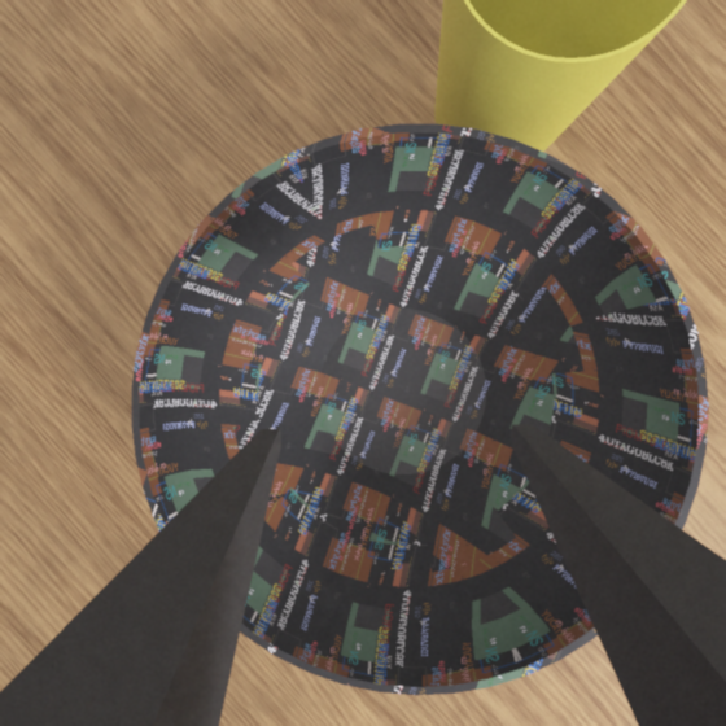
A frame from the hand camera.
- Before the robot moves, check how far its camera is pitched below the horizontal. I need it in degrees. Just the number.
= 86
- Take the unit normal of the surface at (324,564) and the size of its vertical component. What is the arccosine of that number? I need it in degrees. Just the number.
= 57
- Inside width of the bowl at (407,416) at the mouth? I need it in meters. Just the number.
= 0.227
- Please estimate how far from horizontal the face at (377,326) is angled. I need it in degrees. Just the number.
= 0
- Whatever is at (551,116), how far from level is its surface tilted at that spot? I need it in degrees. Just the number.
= 86
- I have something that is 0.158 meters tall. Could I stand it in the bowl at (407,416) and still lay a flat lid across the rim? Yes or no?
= no
